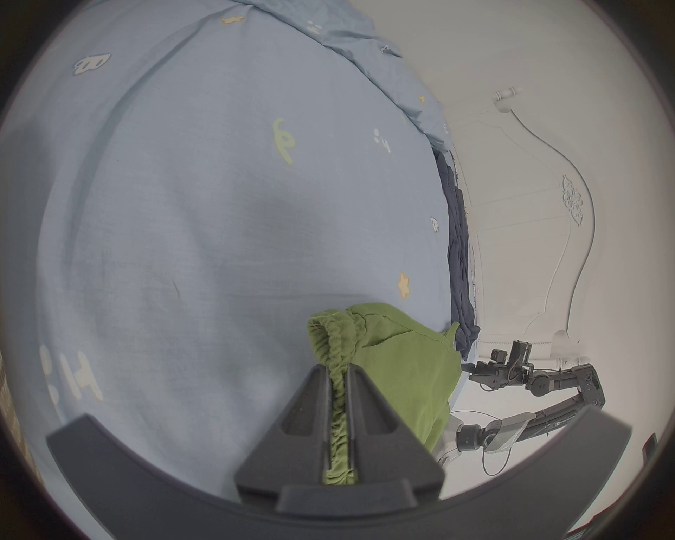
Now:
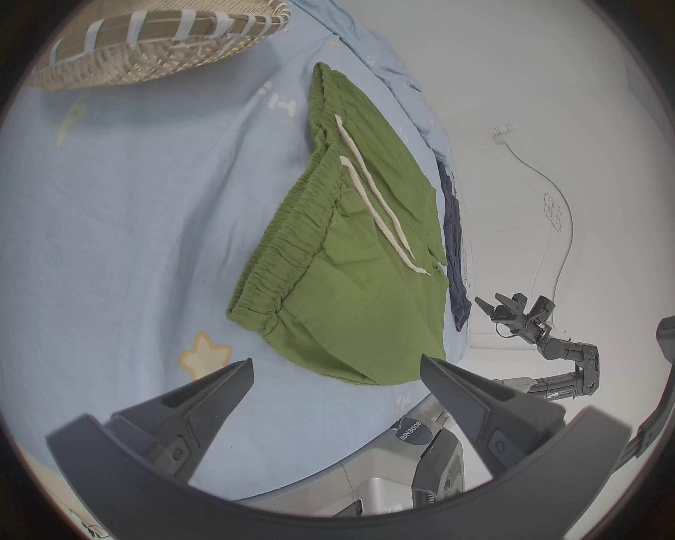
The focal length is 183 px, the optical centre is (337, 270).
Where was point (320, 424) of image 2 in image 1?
out of view
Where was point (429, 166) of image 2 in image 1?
[425, 168]
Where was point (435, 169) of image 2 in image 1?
[432, 166]
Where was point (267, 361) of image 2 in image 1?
out of view
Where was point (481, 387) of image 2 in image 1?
on the gripper
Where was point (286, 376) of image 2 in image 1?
out of view
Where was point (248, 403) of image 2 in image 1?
out of view
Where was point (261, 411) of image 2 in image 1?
out of view
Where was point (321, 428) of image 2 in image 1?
out of view
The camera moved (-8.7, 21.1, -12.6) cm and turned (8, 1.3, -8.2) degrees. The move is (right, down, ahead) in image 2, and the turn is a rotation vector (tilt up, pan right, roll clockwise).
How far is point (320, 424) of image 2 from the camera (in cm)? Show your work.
Match in image 1: out of view, so can't triangulate
Estimated depth ~ 14.6 cm
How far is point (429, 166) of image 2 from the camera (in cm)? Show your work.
Match in image 1: (425, 168)
Lens distortion: too large to triangulate
Estimated depth ~ 57.1 cm
